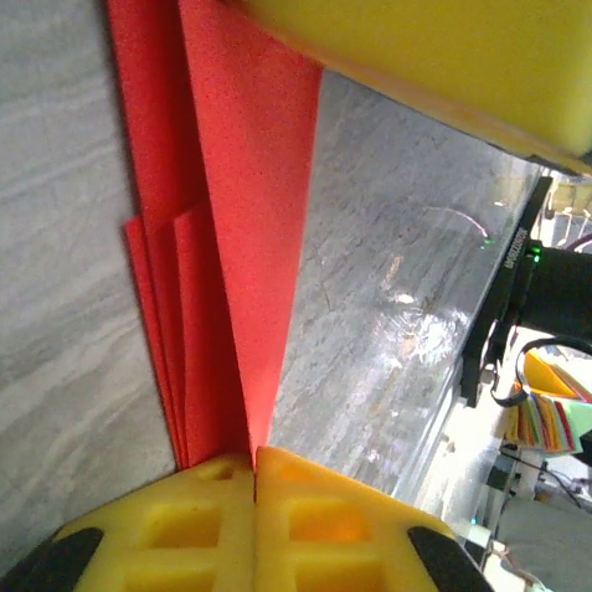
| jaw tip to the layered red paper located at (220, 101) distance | 0.067 meters |
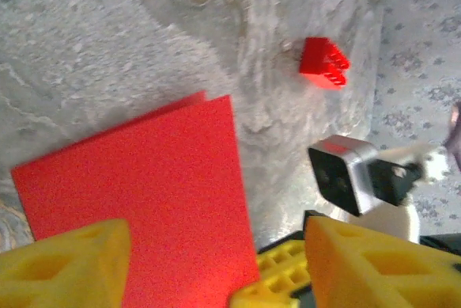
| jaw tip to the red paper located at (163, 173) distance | 0.048 meters |
